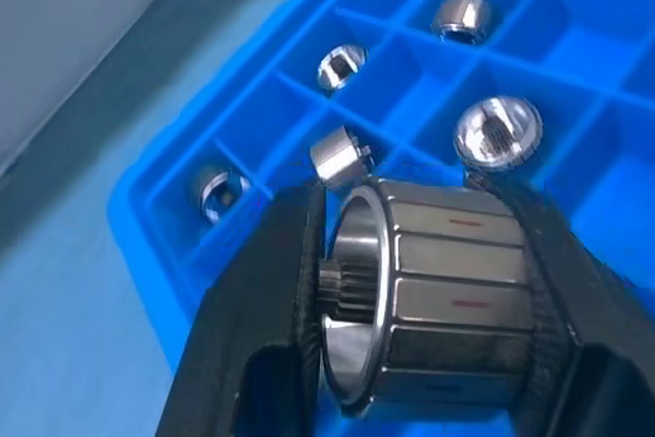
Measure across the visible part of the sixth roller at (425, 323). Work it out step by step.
True size ≈ 3.3 cm
Endpoints: (423, 416), (429, 186)
Size in the image = √((429 - 423)² + (416 - 186)²) = 230 px
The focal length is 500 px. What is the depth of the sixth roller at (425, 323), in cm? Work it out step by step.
Distance from the camera = focal length × true size / size in the image = 500 × 3.3 / 230 = 7.2 cm
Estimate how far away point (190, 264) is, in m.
0.23
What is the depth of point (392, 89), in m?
0.25
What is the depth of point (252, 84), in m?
0.28
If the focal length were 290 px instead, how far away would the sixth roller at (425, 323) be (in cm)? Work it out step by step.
Distance from the camera = focal length × true size / size in the image = 290 × 3.3 / 230 = 4.2 cm
